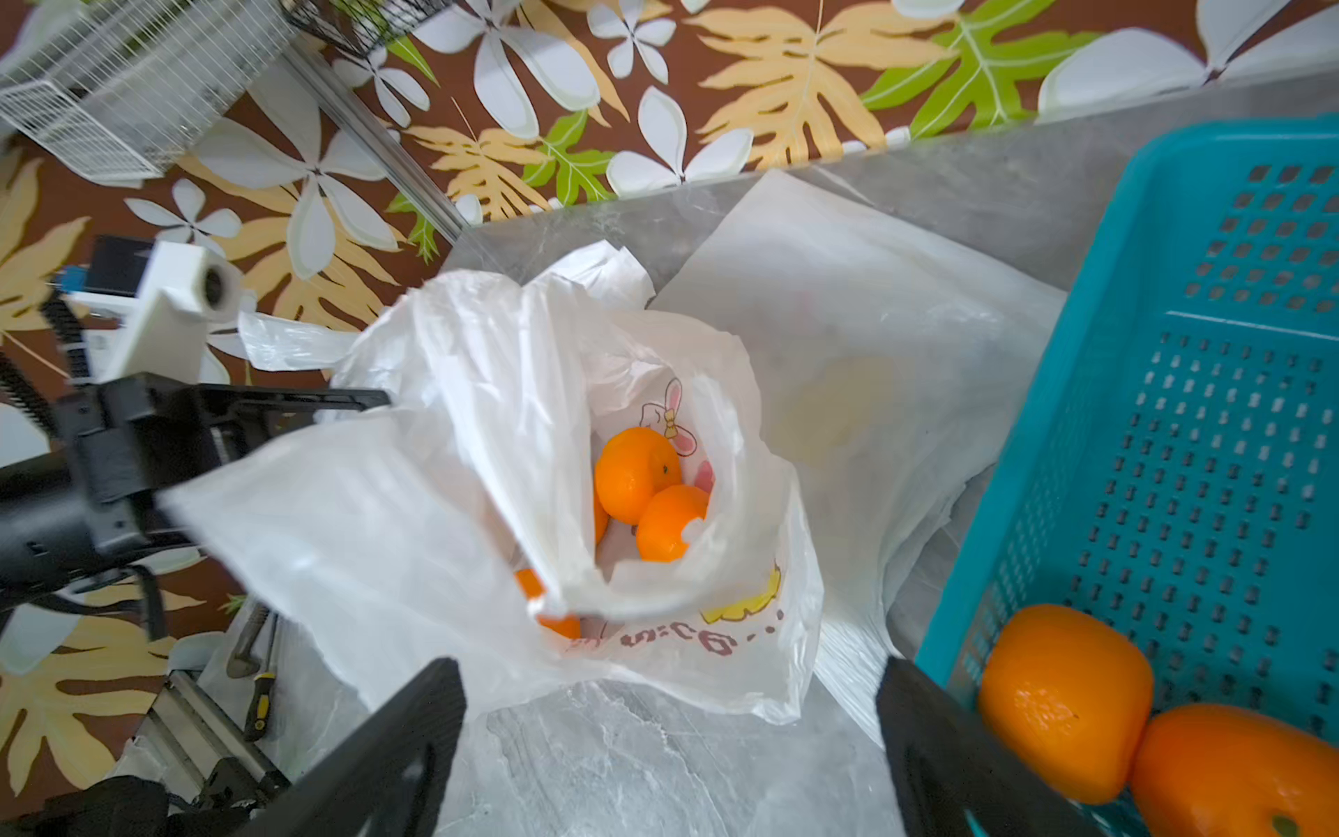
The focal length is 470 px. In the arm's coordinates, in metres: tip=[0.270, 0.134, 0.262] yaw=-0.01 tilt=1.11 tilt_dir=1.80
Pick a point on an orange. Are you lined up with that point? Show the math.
Orange: pixel (1067, 681)
Going straight down, the gripper lands at: (844, 736)
Offset right in the picture ≈ 0.104 m
Offset up in the picture ≈ 0.015 m
Picture right, in the arm's axes = (cos(yaw), sin(yaw)) = (cos(-0.01), sin(-0.01)) = (1.000, -0.010)
Picture up, in the arm's axes = (-sin(yaw), cos(yaw)) = (0.010, 1.000)
Move = offset right × picture right + offset up × picture up = 0.104 × (1.000, -0.010) + 0.015 × (0.010, 1.000) = (0.104, 0.014) m
New position = tip + move = (0.270, 0.134) + (0.104, 0.014) = (0.374, 0.148) m
Distance to move = √(0.104² + 0.014²) = 0.105 m
Lined up (within 0.02 m)? 0.105 ≥ 0.02, so no
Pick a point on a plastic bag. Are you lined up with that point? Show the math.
Plastic bag: pixel (895, 333)
Going straight down, the gripper lands at: (844, 736)
Offset right in the picture ≈ 0.090 m
Offset up in the picture ≈ 0.246 m
Picture right, in the arm's axes = (cos(yaw), sin(yaw)) = (cos(-0.01), sin(-0.01)) = (1.000, -0.010)
Picture up, in the arm's axes = (-sin(yaw), cos(yaw)) = (0.010, 1.000)
Move = offset right × picture right + offset up × picture up = 0.090 × (1.000, -0.010) + 0.246 × (0.010, 1.000) = (0.092, 0.245) m
New position = tip + move = (0.270, 0.134) + (0.092, 0.245) = (0.362, 0.379) m
Distance to move = √(0.092² + 0.245²) = 0.262 m
Lined up (within 0.02 m)? 0.262 ≥ 0.02, so no
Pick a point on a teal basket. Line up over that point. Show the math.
Teal basket: pixel (1160, 515)
Going straight down, the gripper lands at: (844, 736)
Offset right in the picture ≈ 0.191 m
Offset up in the picture ≈ 0.097 m
Picture right, in the arm's axes = (cos(yaw), sin(yaw)) = (cos(-0.01), sin(-0.01)) = (1.000, -0.010)
Picture up, in the arm's axes = (-sin(yaw), cos(yaw)) = (0.010, 1.000)
Move = offset right × picture right + offset up × picture up = 0.191 × (1.000, -0.010) + 0.097 × (0.010, 1.000) = (0.192, 0.095) m
New position = tip + move = (0.270, 0.134) + (0.192, 0.095) = (0.462, 0.229) m
Distance to move = √(0.192² + 0.095²) = 0.214 m
Lined up to begin with (within 0.02 m)? 0.214 ≥ 0.02, so no
